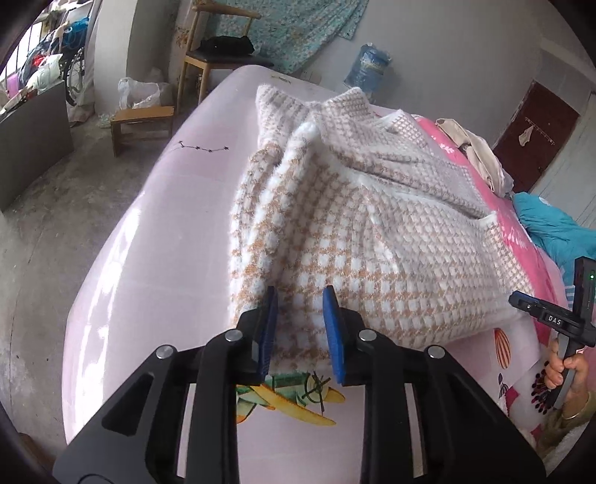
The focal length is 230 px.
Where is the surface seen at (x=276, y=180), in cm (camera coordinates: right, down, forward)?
(-1.6, -4.1, 15.9)

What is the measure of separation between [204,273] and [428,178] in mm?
278

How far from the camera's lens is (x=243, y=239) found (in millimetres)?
143

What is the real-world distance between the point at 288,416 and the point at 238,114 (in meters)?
0.329

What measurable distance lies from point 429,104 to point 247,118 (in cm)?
225.3

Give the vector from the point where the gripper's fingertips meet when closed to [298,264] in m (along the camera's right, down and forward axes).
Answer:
(0.000, -0.018, 0.013)

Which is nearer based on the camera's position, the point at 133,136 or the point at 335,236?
the point at 335,236

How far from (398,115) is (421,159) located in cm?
23.5

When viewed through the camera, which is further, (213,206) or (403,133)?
(403,133)

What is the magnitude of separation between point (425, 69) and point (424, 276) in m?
2.225

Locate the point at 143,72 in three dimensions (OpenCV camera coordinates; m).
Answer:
(-0.963, -1.022, 0.880)

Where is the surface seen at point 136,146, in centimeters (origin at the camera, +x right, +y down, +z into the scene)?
(-77.0, -43.6, 82.3)

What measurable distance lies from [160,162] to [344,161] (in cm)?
18.8

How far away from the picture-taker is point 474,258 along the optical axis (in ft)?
0.634

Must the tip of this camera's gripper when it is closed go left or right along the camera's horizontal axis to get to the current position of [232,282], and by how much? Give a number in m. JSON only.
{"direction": "left", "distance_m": 0.039}

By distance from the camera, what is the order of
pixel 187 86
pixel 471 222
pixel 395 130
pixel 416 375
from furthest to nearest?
pixel 187 86 → pixel 395 130 → pixel 471 222 → pixel 416 375

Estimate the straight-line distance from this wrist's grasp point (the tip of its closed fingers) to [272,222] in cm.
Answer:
4.8

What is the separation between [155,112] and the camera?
28.61 inches

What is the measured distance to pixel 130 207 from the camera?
0.485ft

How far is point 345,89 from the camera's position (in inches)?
56.93

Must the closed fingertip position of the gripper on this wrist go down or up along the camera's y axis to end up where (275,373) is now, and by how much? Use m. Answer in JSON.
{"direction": "down", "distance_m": 0.039}

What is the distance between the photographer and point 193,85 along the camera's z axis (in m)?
1.246

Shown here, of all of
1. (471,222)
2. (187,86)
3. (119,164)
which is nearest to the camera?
(471,222)

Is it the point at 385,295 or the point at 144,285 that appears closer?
the point at 144,285

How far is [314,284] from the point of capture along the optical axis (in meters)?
0.138

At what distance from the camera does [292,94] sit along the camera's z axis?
1.350 feet

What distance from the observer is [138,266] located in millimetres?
123
